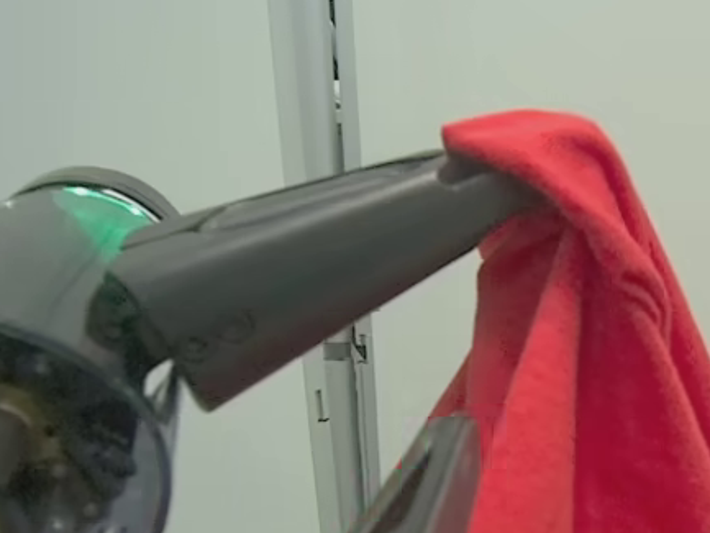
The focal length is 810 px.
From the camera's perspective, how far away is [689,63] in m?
0.675

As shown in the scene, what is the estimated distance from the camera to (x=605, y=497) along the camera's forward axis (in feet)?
0.480

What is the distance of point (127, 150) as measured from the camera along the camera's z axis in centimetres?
83.9

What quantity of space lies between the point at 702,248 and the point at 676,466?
0.592 meters

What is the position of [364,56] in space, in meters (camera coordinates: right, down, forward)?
(0.016, -0.221, 0.926)

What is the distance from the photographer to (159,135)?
2.686ft

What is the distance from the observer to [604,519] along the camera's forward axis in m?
0.146

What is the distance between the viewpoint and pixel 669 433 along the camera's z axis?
0.461 ft

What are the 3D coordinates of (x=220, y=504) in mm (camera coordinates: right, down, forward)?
(-122, 222, 795)

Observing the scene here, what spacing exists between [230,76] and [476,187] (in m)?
0.673

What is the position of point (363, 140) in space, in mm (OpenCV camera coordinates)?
(13, -133, 924)

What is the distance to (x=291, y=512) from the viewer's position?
0.850m

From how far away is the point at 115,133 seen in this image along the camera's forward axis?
2.788 feet

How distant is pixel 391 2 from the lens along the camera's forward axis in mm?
896

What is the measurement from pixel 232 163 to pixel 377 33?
0.224 meters
